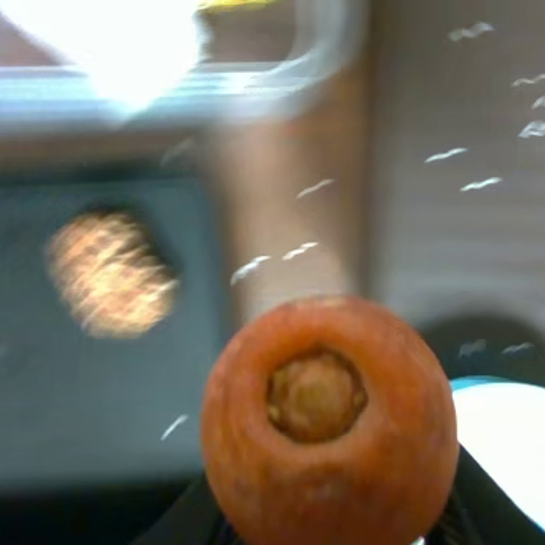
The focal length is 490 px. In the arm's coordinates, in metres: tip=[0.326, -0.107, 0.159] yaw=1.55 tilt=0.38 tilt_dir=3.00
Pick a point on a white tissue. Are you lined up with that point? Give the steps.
White tissue: pixel (130, 43)
Where the gripper would land: (328, 312)
Error right in the image ≈ -0.097 m
Error up in the image ≈ 0.133 m
Image right, in the arm's axes = (cos(yaw), sin(yaw)) = (cos(1.55), sin(1.55)) = (0.021, 1.000)
Image up, in the arm's axes = (-sin(yaw), cos(yaw)) = (-1.000, 0.021)
Move = error right · image right + error up · image up = -0.097 · (0.021, 1.000) + 0.133 · (-1.000, 0.021) = (-0.135, -0.094) m
Target = tip + move = (0.326, -0.107) + (-0.135, -0.094) = (0.191, -0.201) m
Distance to move = √((-0.135)² + (-0.094)²) = 0.165 m
Lined up (within 0.02 m)? 0.165 ≥ 0.02, so no
